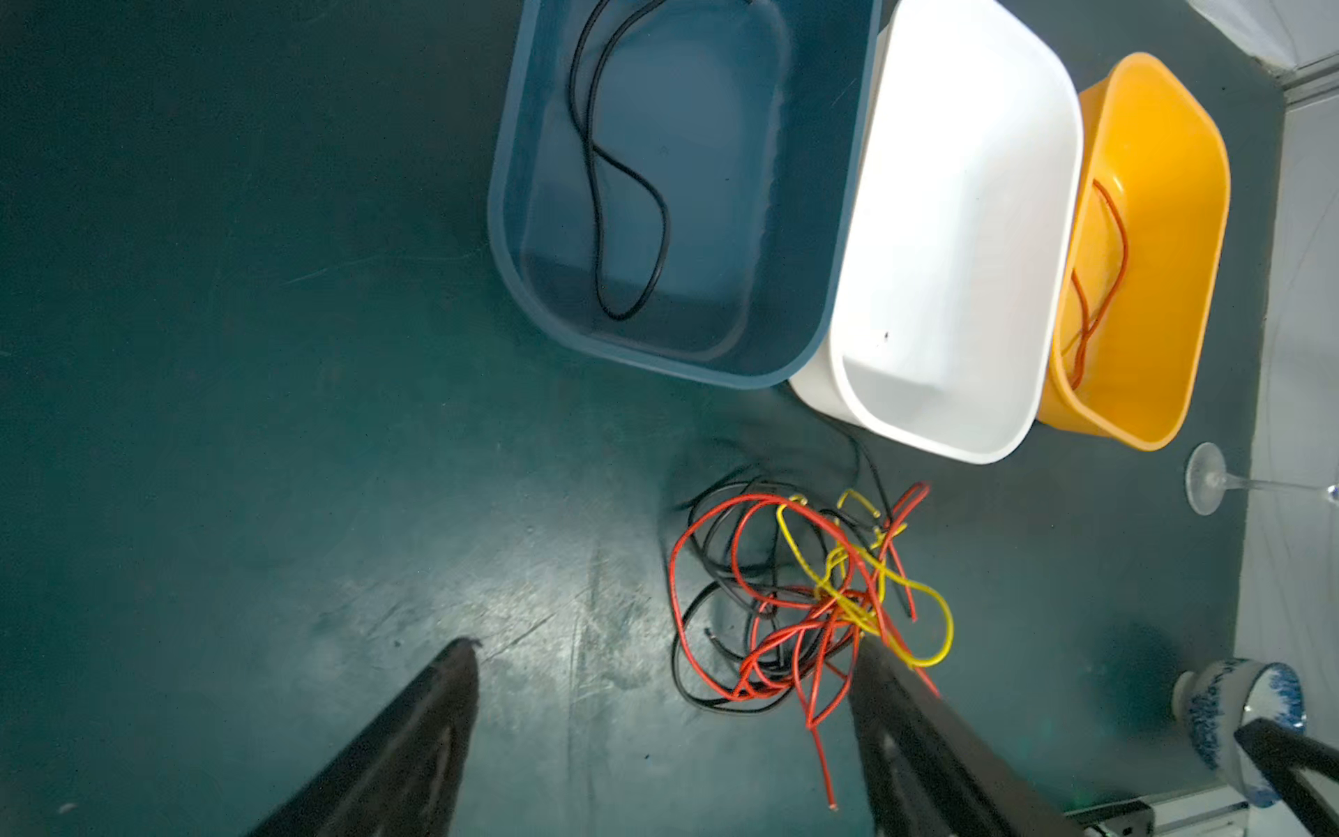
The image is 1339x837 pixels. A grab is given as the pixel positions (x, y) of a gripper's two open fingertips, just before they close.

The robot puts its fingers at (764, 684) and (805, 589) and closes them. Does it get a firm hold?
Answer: No

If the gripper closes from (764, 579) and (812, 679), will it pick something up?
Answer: Yes

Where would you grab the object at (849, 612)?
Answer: [[772, 536], [852, 642]]

